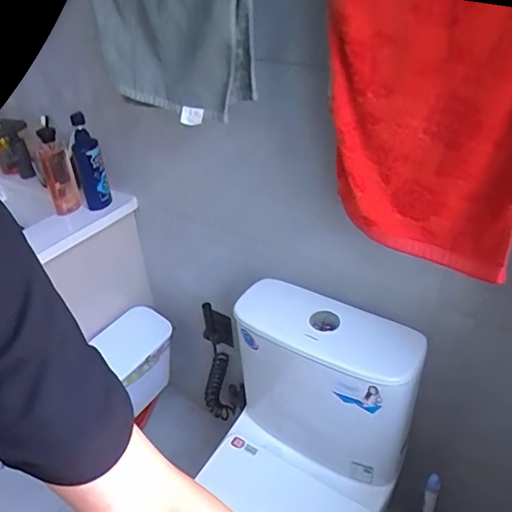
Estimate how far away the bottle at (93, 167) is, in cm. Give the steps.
Endpoints: (72, 113), (103, 208)
Physical size ≈ 24.4 cm
Apparent size = √((103 - 72)² + (208 - 113)²) = 100 px
Focal length ≈ 470 px
Depth = focal length × physical size / apparent size = 470 × 24.4 / 100 = 114.7 cm
